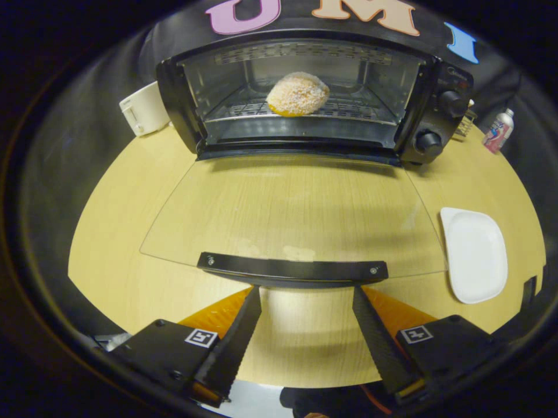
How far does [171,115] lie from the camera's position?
0.180 m

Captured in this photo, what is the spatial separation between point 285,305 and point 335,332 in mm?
51

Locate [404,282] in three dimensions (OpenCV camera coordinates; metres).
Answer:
(0.114, 0.079, 0.135)

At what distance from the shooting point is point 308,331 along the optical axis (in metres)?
0.125

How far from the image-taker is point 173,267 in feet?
0.593

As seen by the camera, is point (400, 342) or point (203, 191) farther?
point (203, 191)

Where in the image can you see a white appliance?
(144,108)

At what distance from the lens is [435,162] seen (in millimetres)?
231

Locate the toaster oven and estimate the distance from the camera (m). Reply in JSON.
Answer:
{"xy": [310, 96], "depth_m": 0.152}

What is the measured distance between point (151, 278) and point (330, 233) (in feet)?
0.709

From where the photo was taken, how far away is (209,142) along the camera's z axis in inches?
9.25

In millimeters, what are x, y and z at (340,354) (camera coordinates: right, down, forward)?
(44, 137, 104)

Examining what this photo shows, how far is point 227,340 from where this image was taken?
0.069 meters

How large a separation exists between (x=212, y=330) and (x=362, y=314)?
0.314ft

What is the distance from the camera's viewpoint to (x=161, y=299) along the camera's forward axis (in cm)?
15.8

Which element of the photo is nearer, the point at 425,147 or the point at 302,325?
the point at 302,325

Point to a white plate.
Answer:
(474, 254)

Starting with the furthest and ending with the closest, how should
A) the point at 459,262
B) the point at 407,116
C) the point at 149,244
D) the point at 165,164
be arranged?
the point at 165,164 → the point at 149,244 → the point at 407,116 → the point at 459,262

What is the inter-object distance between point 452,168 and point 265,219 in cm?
32.6

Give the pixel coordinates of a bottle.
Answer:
[497,130]

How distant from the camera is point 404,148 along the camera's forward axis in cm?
18.6
